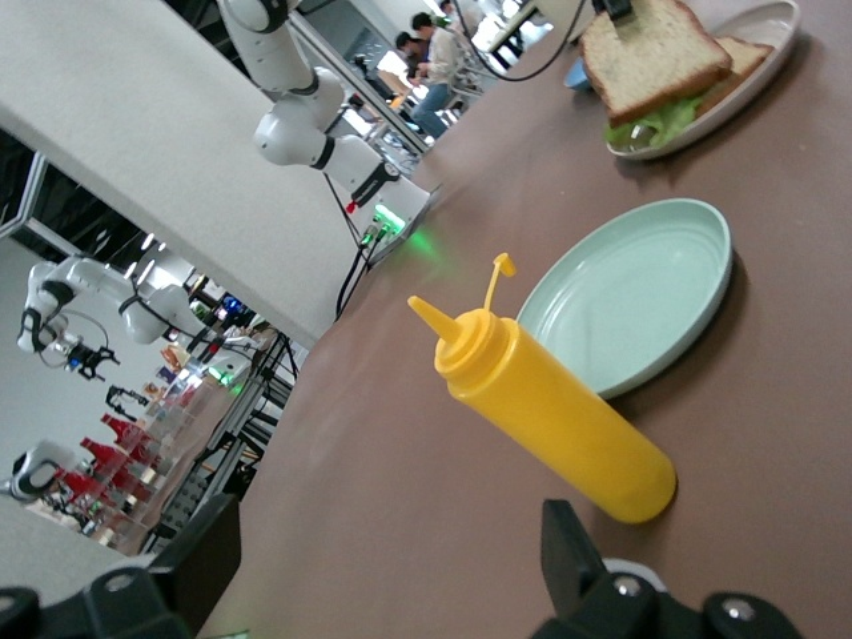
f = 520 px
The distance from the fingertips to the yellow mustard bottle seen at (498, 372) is 8.8 cm.
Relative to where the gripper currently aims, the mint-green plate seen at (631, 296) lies 17.4 cm to the right and 5.1 cm up.
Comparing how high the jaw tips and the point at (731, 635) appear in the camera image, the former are higher.
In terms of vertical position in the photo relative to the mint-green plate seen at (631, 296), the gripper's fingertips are further down.
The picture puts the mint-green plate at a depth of 40.9 cm.
